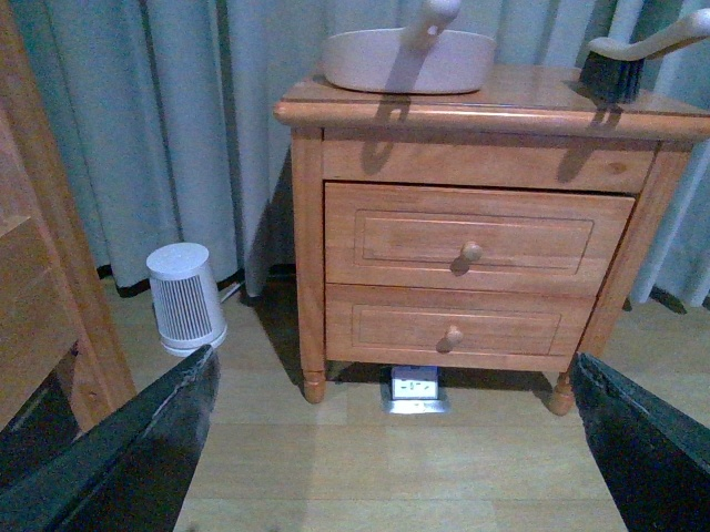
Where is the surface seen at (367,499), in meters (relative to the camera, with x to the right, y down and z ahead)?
(0.019, 0.316, 0.612)

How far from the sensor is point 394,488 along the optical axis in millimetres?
627

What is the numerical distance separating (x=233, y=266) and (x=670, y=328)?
3.098 ft

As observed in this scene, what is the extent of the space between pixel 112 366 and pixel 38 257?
0.603 ft

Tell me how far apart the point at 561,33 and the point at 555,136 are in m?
0.341

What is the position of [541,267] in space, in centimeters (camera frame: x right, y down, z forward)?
(24.5, -0.6, 57.7)

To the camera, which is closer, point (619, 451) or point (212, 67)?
point (619, 451)

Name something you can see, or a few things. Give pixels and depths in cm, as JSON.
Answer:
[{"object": "dustpan", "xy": [408, 58], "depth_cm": 47.5}]

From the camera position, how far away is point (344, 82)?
20.33 inches

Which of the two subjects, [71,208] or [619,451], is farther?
[71,208]

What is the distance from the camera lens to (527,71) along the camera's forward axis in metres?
0.680

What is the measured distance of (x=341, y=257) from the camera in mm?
586

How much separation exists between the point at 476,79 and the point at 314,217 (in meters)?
0.249

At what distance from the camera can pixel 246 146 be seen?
80.7 centimetres

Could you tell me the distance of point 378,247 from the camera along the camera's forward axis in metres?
0.574

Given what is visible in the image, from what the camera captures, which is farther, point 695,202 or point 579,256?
point 695,202

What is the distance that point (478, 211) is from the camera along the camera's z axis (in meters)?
0.541

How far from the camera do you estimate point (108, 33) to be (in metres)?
0.718
